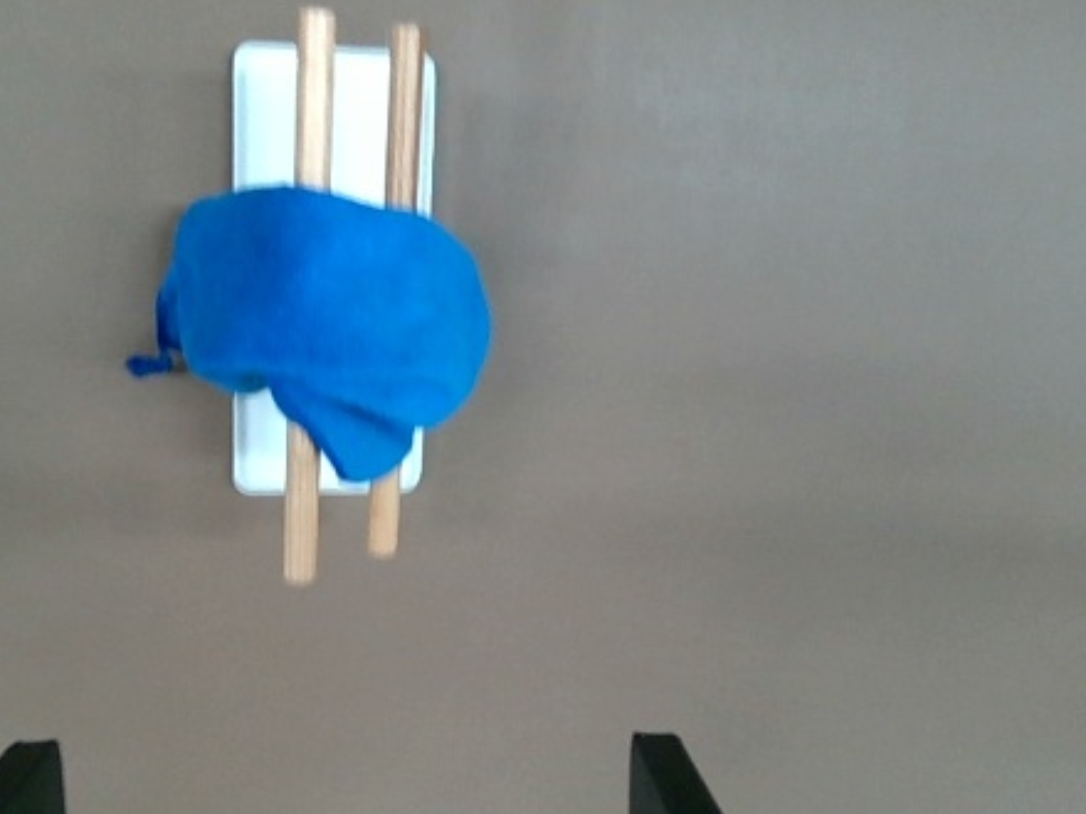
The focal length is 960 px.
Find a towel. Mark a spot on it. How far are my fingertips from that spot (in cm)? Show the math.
Where the fingertips would meet: at (352, 754), depth: about 16.4 cm
Towel: at (336, 302), depth: about 38.7 cm
Ahead = object depth - fingertip depth = 38.7 - 16.4 = 22.3 cm
Right of the fingertips: about -2.0 cm
Down from the fingertips: about -9.9 cm
Straight-line distance = sqrt(ahead^2 + right^2 + down^2) = sqrt(22.3^2 + (-2.0)^2 + (-9.9)^2) = 24.5 cm
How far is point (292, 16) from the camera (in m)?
0.50
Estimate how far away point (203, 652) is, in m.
0.56
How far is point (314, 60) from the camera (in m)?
0.37
